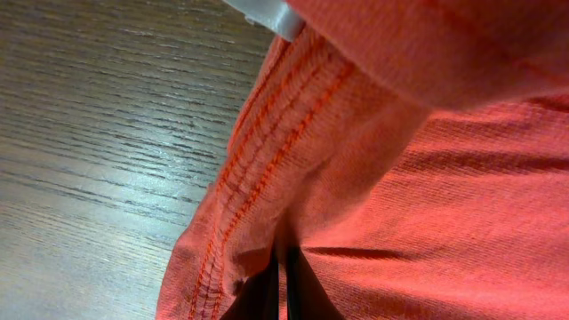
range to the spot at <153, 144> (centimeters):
9.1
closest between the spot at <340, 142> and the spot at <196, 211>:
spot at <340, 142>
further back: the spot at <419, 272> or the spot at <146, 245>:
spot at <146, 245>
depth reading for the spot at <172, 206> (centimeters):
10.3
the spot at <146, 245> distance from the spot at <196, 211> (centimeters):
3.4
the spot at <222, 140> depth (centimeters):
8.5
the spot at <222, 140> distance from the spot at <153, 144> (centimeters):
2.4
